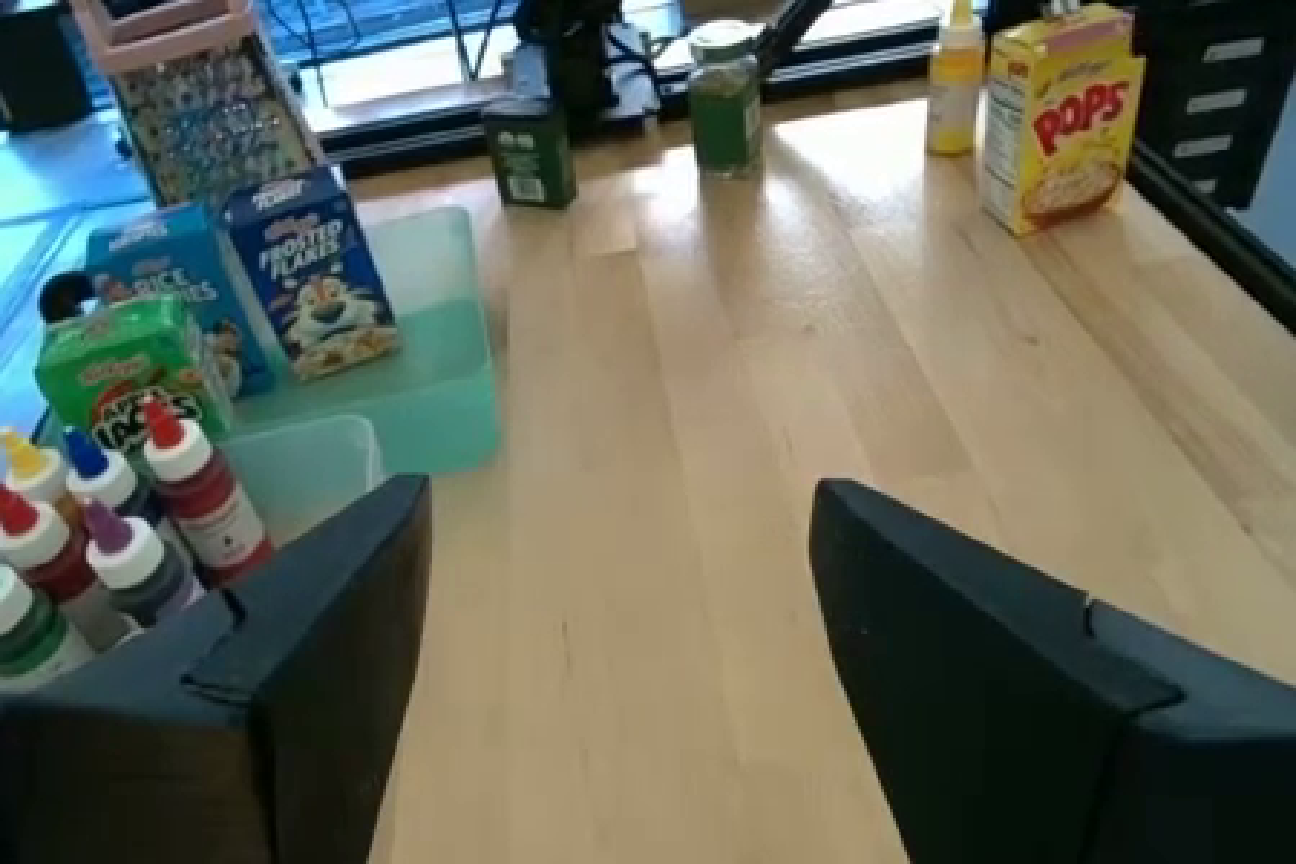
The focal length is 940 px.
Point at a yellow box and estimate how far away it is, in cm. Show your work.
Pixel: (1064, 84)
Endpoints: (1047, 226), (1073, 15)
Size in the image = sqrt((1073 - 1047)^2 + (226 - 15)^2) = 213 px
Physical size ≈ 13.1 cm
Distance from the camera = focal length * physical size / size in the image = 940 * 13.1 / 213 = 57.8 cm
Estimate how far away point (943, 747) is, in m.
0.078
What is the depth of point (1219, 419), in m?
0.452
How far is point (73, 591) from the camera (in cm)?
41.6
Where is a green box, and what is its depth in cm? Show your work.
Pixel: (125, 355)
Endpoints: (51, 408), (210, 355)
Size in the image = sqrt((210 - 51)^2 + (408 - 355)^2) = 168 px
Physical size ≈ 8.1 cm
Distance from the camera = focal length * physical size / size in the image = 940 * 8.1 / 168 = 45.3 cm
